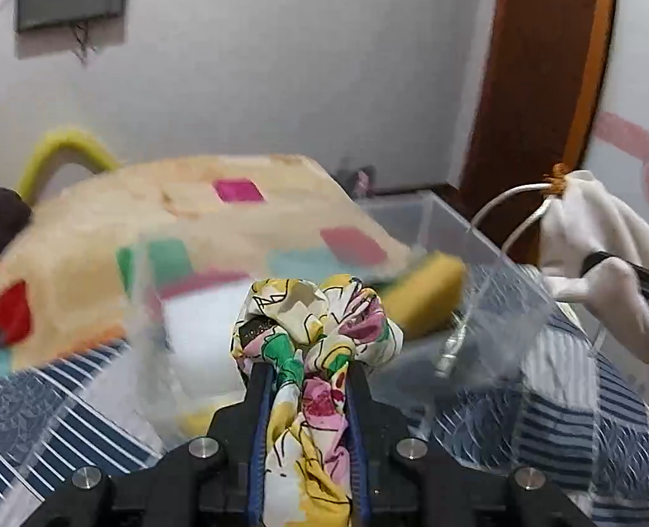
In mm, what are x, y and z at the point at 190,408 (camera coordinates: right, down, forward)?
(-59, 64, 156)

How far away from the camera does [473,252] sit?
293 millimetres

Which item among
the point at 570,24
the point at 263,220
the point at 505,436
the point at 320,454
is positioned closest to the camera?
the point at 320,454

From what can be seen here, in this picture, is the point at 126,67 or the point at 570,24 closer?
the point at 126,67

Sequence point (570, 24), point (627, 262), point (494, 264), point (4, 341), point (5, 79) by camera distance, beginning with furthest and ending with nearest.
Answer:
point (570, 24)
point (5, 79)
point (4, 341)
point (494, 264)
point (627, 262)

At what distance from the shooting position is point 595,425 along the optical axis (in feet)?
0.76

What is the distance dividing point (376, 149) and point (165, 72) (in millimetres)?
1119

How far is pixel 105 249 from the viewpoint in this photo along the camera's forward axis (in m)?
0.47

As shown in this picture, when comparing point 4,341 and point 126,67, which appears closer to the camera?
point 4,341

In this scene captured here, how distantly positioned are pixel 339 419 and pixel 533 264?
55.82 inches

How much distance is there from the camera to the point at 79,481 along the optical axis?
5.9cm

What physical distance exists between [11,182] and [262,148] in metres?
1.05

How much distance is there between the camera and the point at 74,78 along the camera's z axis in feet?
3.38

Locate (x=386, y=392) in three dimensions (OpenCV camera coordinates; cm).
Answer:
(3.5, 7.3, 20.9)

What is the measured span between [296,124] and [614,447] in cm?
163.3

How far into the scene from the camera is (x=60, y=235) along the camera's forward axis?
481 mm

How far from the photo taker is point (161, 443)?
208 mm

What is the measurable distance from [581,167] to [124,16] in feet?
5.37

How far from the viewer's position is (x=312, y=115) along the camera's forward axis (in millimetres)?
1637

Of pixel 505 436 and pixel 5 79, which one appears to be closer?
pixel 505 436

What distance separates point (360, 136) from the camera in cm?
183.7

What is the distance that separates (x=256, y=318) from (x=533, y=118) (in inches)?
82.26

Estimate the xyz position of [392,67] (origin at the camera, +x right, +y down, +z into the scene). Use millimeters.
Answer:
(339, -954, 1706)
